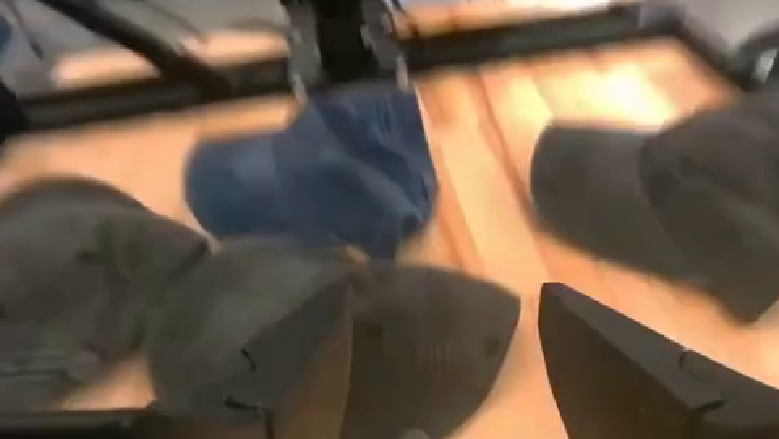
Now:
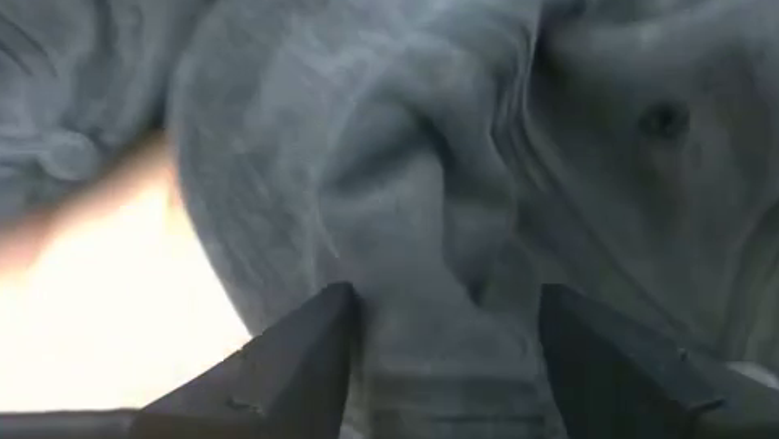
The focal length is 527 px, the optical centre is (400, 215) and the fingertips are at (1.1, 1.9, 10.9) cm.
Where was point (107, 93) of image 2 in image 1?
[112, 331]
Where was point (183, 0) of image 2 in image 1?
[159, 282]
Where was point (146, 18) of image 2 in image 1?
[139, 292]
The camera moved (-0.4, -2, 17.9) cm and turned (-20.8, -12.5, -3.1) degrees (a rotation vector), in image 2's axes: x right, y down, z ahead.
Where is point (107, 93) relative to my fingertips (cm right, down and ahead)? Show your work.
Match in image 1: (112, 331)
Lens distortion: small
Corrected for the turn = (112, 331) rotated by (20.8, 12.5, 3.1) degrees = (249, 124)
Disparity in x = 249 - 107 = 142 px
Pixels from centre = 249 - 400 = -151 px
Depth = (focal length * move right - pixels from centre * move ahead) / disparity = (527 * (-0.4) - (-151) * 17.9) / 142 = (-210.8 - (-2702.9)) / 142 = 2492.1 / 142 = 17.6 cm
Right of the camera = (x - centre x) * depth / focal length = (107 - 400) * 17.6 / 527 = -9.8 cm
Down from the camera = (y - centre y) * depth / focal length = (93 - 215) * 17.6 / 527 = -4.1 cm
Offset = (right, down, depth) - fingertips = (-9.8, -4.1, 17.6) - (1.1, 1.9, 10.9) = (-10.9, -6.0, 6.7) cm
Between the fingers? no
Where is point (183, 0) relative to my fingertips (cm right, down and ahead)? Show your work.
Match in image 1: (159, 282)
Lens distortion: small
Corrected for the turn = (159, 282) rotated by (20.8, 12.5, 3.1) degrees = (286, 80)
Disparity in x = 286 - 183 = 103 px
Pixels from centre = 286 - 400 = -114 px
Depth = (focal length * move right - pixels from centre * move ahead) / disparity = (527 * (-0.4) - (-114) * 17.9) / 103 = (-210.8 - (-2040.6)) / 103 = 1829.8 / 103 = 17.8 cm
Right of the camera = (x - centre x) * depth / focal length = (183 - 400) * 17.8 / 527 = -7.3 cm
Down from the camera = (y - centre y) * depth / focal length = (0 - 215) * 17.8 / 527 = -7.3 cm
Offset = (right, down, depth) - fingertips = (-7.3, -7.3, 17.8) - (1.1, 1.9, 10.9) = (-8.4, -9.2, 6.9) cm
Between the fingers? no
